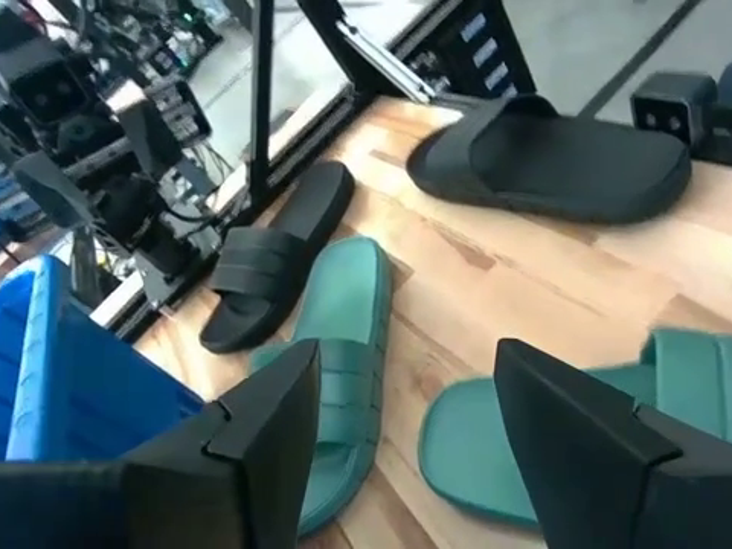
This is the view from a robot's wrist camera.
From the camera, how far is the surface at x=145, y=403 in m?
0.363 m
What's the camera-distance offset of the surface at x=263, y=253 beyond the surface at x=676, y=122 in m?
0.170 m
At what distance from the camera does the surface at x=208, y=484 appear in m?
0.047 m
